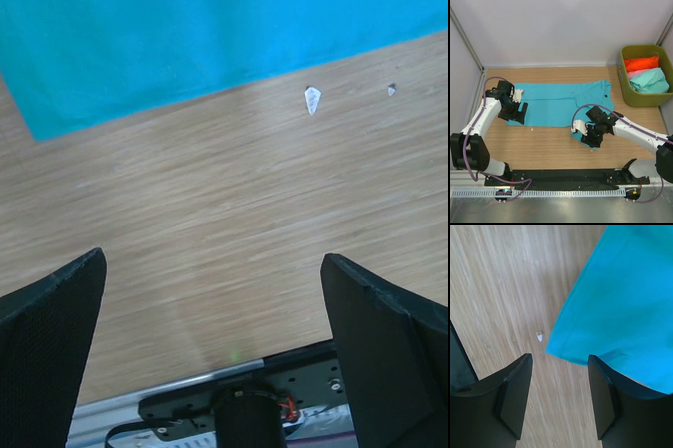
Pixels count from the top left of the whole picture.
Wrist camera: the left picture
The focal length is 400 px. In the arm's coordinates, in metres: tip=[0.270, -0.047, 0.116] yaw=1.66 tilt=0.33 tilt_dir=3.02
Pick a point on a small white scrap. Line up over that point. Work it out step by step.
Small white scrap: pixel (313, 98)
Where the gripper would land: (204, 147)
Offset right in the image ≈ 0.064 m
Offset up in the image ≈ 0.028 m
Image right, in the arm's axes = (cos(yaw), sin(yaw)) = (cos(1.66), sin(1.66)) = (-0.089, 0.996)
Image up, in the arm's axes = (-sin(yaw), cos(yaw)) = (-0.996, -0.089)
Move = offset right × image right + offset up × image up = 0.064 × (-0.089, 0.996) + 0.028 × (-0.996, -0.089) = (-0.034, 0.061) m
Target = tip + move = (0.270, -0.047) + (-0.034, 0.061) = (0.236, 0.014) m
Distance to move = √((-0.034)² + 0.061²) = 0.070 m
Lined up before moving (within 0.02 m)? 0.070 ≥ 0.02, so no
